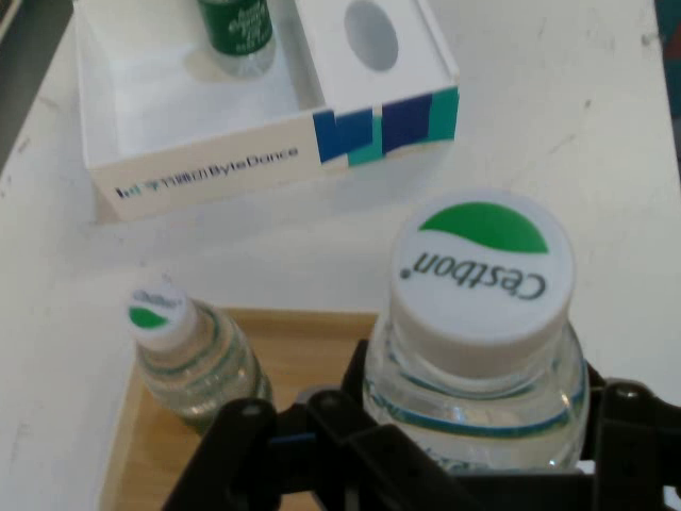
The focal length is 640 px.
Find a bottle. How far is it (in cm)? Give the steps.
Pixel: (197, 362)
Edges: (143, 375), (238, 328)
Span in pixels = √((238 − 143)² + (375 − 328)²) = 106 px
Real span ≈ 5.5 cm
Depth = focal length × real span / span in pixels = 640 × 5.5 / 106 = 33.2 cm
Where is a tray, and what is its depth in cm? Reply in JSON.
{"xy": [303, 348], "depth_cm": 48.3}
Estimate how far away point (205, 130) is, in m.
0.60
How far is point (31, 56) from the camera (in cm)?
96.8
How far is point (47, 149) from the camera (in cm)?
60.7
